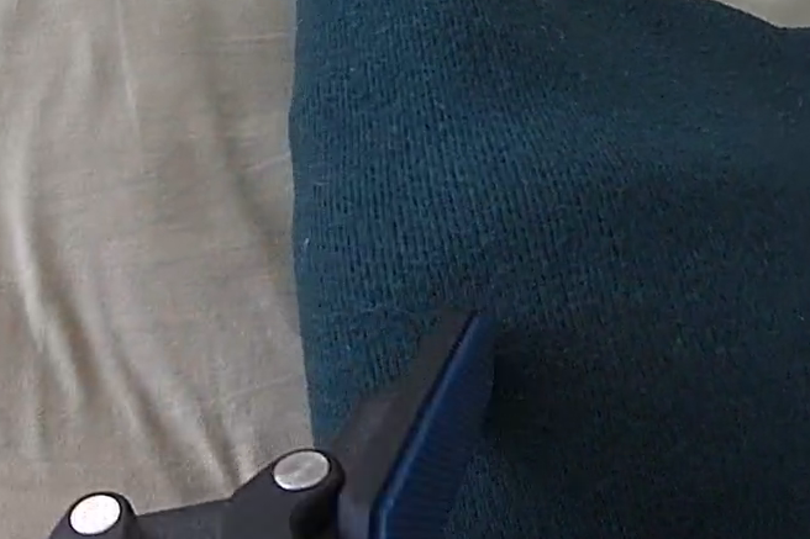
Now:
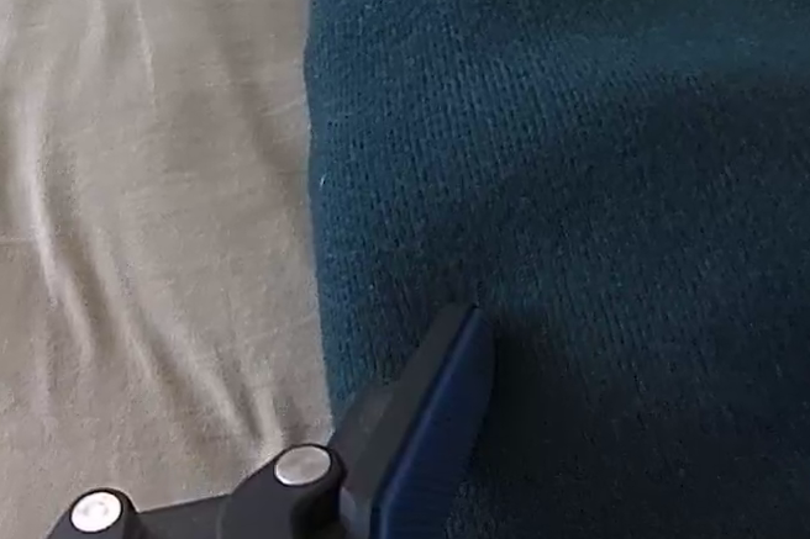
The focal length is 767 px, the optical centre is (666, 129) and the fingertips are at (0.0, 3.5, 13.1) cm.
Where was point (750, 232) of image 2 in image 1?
[716, 311]
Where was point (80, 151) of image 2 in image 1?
[66, 192]
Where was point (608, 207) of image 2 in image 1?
[584, 280]
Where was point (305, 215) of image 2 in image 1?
[289, 274]
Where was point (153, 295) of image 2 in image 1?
[138, 345]
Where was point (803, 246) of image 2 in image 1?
[765, 325]
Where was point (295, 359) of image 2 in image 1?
[276, 415]
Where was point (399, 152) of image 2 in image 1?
[381, 217]
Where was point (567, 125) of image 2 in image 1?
[547, 200]
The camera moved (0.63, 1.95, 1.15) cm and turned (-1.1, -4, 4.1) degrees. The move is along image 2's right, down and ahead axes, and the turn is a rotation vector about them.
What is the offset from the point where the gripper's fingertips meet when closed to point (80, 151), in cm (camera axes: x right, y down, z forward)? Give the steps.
Match in image 1: (66, 192)
Lens distortion: too large to triangulate
Estimated depth: about 15.8 cm
Right of the camera: about -15.4 cm
Down from the camera: about 0.6 cm
Offset = (right, down, depth) - fingertips = (-15.4, 0.6, 15.8) - (0.0, 3.5, 13.1) = (-15.4, -2.9, 2.7) cm
Between the fingers? no
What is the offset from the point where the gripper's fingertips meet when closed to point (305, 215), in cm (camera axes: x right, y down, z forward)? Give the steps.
Match in image 1: (289, 274)
Lens distortion: too large to triangulate
Estimated depth: about 16.9 cm
Right of the camera: about -8.7 cm
Down from the camera: about 2.1 cm
Offset = (right, down, depth) - fingertips = (-8.7, 2.1, 16.9) - (0.0, 3.5, 13.1) = (-8.7, -1.4, 3.8) cm
Between the fingers? no
